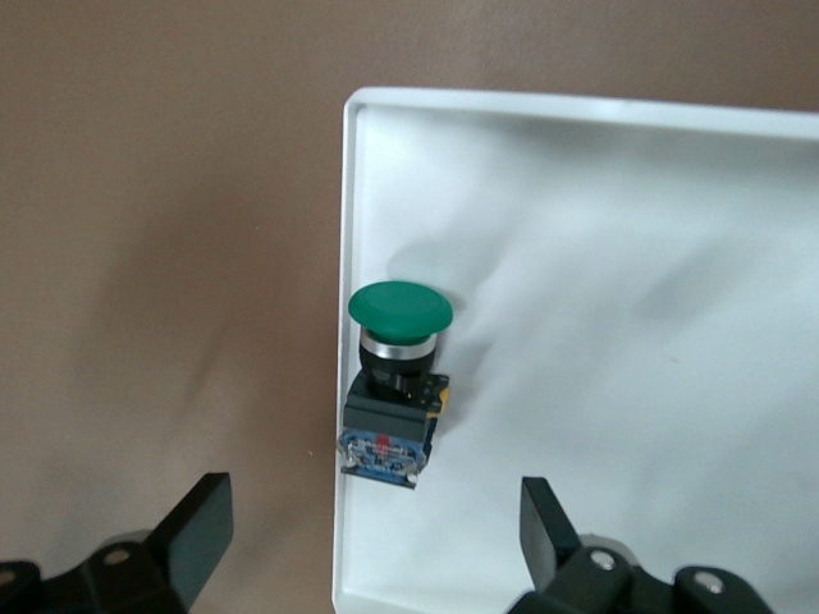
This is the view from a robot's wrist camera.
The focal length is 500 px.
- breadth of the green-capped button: 3.8 centimeters.
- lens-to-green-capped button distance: 17.7 centimeters.
